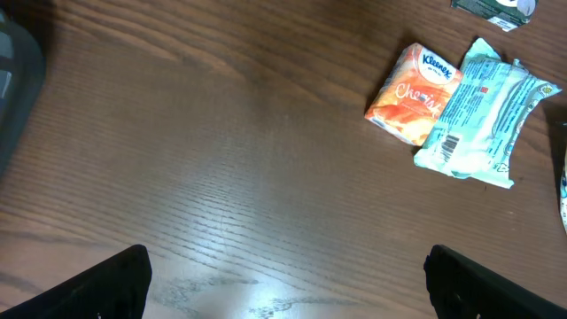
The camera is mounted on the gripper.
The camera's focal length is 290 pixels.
<question>Is the orange Kleenex pack within a radius of 9.2cm around the gripper fingertips? Reply YES or NO.</question>
<answer>NO</answer>
<question>What side-to-side motion aligns the claw with the green box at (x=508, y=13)? Round it.</question>
<answer>20cm right</answer>
<question>Is the green packet at (x=465, y=151) right of the gripper or left of it?</question>
<answer>right</answer>
<question>What's the camera's distance to the green packet at (x=465, y=151)? Round it.</question>
<answer>25cm</answer>
